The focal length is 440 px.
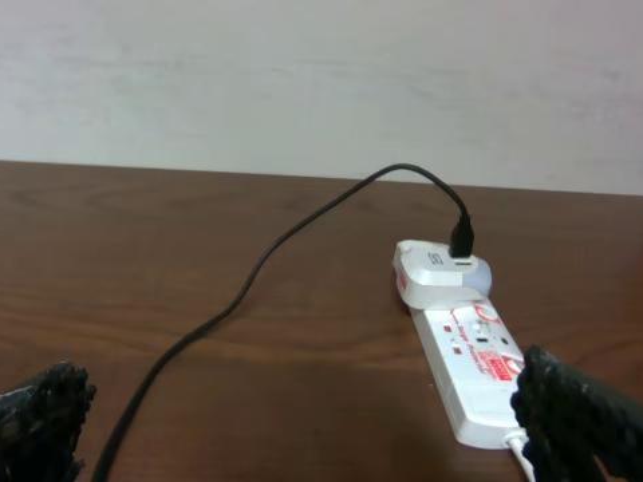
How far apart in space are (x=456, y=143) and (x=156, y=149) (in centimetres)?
41.4

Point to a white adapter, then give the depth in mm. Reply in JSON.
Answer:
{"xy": [441, 273], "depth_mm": 337}

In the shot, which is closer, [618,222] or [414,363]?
[414,363]

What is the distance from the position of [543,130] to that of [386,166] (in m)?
0.212

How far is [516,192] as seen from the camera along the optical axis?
634 mm

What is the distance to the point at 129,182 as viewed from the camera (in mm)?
564

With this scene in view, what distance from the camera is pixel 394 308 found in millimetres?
388

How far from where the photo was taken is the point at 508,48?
548 mm

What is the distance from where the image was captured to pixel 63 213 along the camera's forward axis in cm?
48.0

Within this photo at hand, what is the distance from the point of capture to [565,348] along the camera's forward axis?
1.197 feet

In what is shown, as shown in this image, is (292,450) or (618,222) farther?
(618,222)

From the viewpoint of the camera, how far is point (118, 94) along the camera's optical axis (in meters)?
0.543

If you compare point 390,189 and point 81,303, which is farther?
point 390,189

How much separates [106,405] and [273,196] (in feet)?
1.117

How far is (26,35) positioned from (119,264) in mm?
332

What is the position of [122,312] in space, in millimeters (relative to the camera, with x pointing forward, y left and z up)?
(351, 166, -60)

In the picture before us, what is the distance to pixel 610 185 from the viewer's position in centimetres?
65.2

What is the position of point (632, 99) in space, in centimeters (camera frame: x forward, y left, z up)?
(58.9, -40.2, 18.3)
